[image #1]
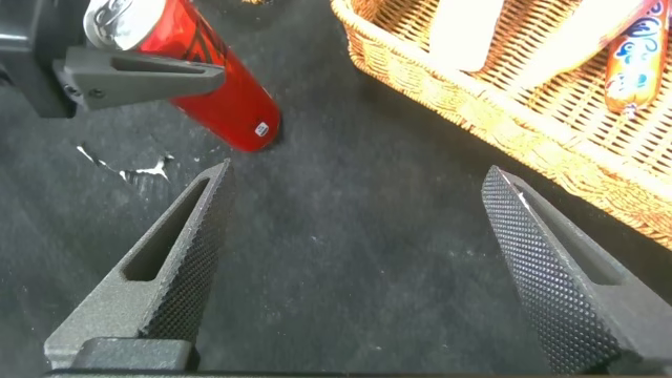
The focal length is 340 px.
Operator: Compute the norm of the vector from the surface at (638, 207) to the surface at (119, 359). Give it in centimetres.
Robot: 26.2 cm
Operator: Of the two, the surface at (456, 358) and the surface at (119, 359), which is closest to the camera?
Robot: the surface at (119, 359)
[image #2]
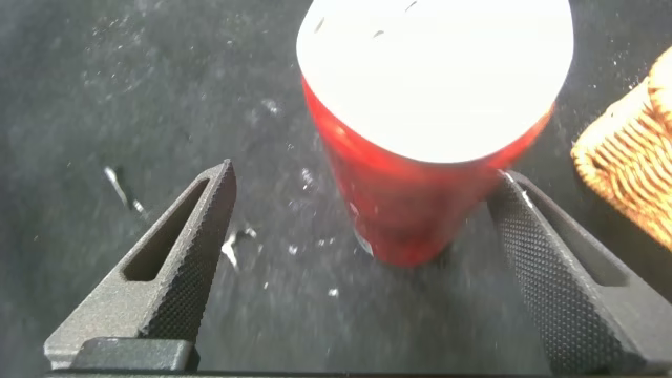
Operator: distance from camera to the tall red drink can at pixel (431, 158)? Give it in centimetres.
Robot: 5.9 cm
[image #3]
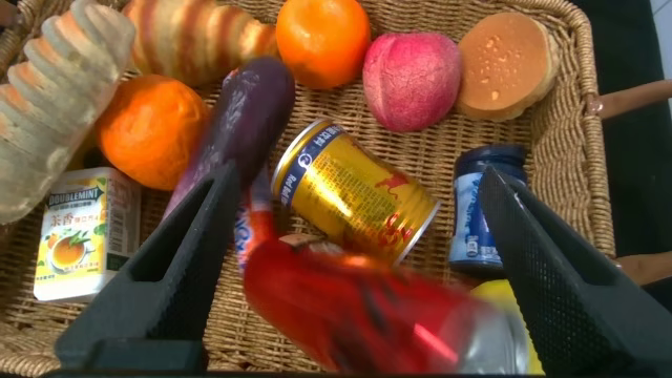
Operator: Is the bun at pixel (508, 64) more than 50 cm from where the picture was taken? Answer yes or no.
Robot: no
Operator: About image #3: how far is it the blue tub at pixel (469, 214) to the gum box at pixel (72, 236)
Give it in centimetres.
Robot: 24.5 cm
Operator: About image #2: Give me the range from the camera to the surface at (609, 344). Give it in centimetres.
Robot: 6.7 cm
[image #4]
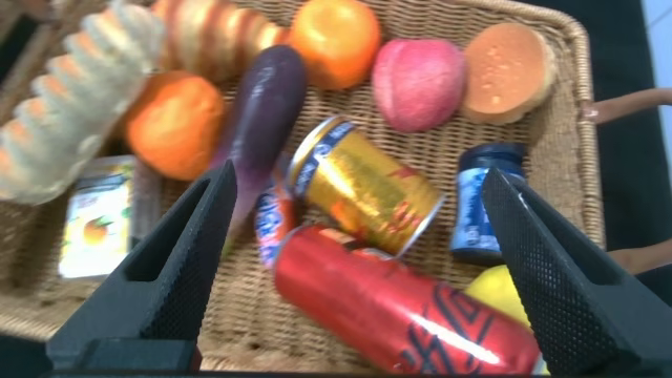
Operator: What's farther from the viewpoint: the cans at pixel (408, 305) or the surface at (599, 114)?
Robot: the surface at (599, 114)
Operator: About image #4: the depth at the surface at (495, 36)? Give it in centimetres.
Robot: 26.5 cm
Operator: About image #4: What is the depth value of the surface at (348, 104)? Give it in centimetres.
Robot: 30.4 cm
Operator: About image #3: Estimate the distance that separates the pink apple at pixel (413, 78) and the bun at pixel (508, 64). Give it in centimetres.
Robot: 7.6 cm
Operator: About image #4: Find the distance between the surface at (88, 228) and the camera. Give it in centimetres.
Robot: 21.5 cm
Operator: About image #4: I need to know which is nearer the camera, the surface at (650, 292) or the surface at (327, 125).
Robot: the surface at (650, 292)
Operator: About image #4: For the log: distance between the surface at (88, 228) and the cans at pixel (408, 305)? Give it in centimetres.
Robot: 20.2 cm
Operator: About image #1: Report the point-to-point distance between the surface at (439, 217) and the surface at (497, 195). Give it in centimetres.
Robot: 14.9 cm
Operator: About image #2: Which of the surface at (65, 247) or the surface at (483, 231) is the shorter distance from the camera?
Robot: the surface at (483, 231)
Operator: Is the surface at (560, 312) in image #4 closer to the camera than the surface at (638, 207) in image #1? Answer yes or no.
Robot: yes
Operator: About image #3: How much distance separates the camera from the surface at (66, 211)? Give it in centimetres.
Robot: 20.8 cm
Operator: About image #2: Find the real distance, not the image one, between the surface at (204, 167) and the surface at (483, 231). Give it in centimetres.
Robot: 18.1 cm
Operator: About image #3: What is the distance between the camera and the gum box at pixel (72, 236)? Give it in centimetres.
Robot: 20.3 cm
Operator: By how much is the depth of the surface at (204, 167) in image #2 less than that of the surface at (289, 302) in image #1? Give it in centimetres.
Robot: 4.2 cm
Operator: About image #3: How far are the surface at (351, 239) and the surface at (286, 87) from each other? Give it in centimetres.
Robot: 10.7 cm
